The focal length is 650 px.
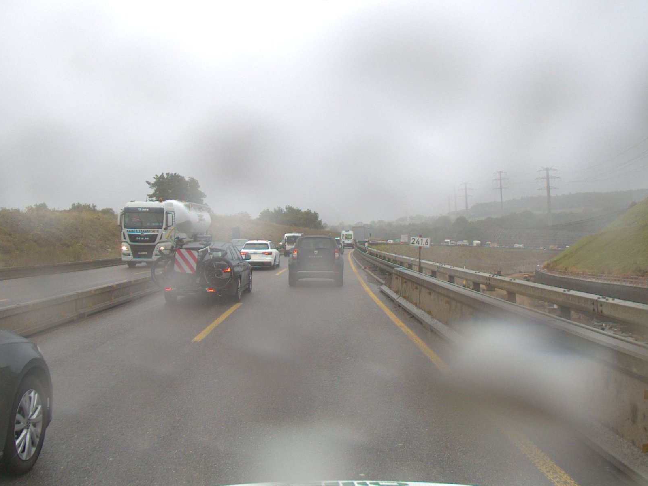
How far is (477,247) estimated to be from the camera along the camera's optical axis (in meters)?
16.6

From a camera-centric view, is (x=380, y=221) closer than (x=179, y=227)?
Yes

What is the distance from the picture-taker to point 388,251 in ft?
55.7

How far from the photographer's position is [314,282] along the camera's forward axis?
20.5 metres

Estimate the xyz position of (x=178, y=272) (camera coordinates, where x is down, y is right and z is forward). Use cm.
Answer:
(62, -316, 1422)

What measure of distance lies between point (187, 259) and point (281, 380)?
742cm

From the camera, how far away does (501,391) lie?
702cm

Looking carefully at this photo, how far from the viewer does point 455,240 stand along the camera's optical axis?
55.0ft

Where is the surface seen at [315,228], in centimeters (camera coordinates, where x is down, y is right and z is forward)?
(-44, -27, 2049)

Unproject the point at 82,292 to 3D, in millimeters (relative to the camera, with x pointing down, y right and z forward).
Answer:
(906, -4663, 12603)

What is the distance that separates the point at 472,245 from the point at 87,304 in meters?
9.33

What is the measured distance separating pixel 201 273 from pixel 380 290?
4.78 meters

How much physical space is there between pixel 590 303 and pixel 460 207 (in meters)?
10.1

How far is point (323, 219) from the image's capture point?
1691cm

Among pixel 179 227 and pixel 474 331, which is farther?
pixel 179 227

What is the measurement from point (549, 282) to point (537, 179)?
9902 mm

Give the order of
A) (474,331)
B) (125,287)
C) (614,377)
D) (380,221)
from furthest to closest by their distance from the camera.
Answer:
(380,221)
(125,287)
(474,331)
(614,377)

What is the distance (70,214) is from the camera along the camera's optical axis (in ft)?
199

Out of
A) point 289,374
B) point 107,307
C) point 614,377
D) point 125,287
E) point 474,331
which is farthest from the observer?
point 125,287

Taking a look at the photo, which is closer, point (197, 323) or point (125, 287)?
point (197, 323)

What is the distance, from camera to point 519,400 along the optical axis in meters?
6.61

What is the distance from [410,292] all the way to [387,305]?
187cm

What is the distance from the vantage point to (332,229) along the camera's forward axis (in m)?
16.9
